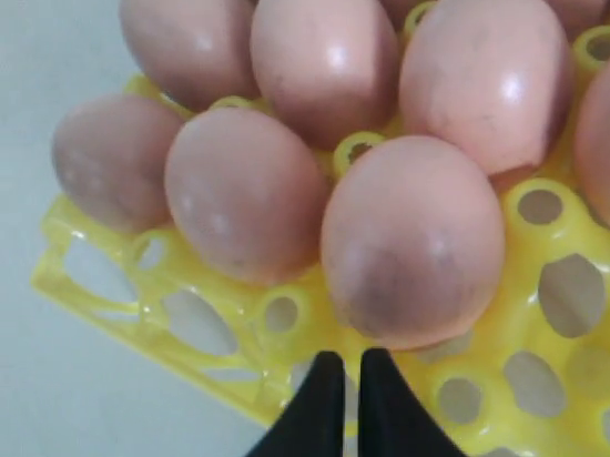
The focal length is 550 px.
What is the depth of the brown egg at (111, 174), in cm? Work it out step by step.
Actual span ≈ 4.1 cm
Edges: (104, 224), (123, 95)
Span in pixels = √((123 − 104)² + (224 − 95)²) = 130 px
Depth = focal length × actual span / span in pixels = 550 × 4.1 / 130 = 17.3 cm
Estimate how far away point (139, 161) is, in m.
0.162
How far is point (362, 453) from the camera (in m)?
0.099
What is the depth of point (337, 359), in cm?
11.0
